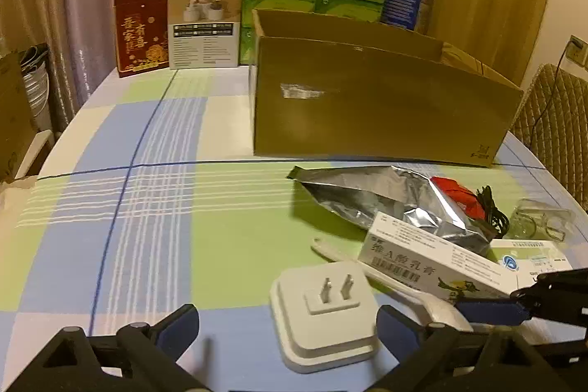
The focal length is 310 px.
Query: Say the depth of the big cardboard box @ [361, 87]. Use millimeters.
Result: ~274 mm
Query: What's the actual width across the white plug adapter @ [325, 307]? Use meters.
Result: ~0.061 m
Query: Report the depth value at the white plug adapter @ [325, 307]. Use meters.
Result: ~0.168 m
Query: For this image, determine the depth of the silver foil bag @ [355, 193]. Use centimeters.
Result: ~23.3 cm
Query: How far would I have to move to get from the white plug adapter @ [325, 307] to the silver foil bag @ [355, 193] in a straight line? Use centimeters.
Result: ~10.1 cm
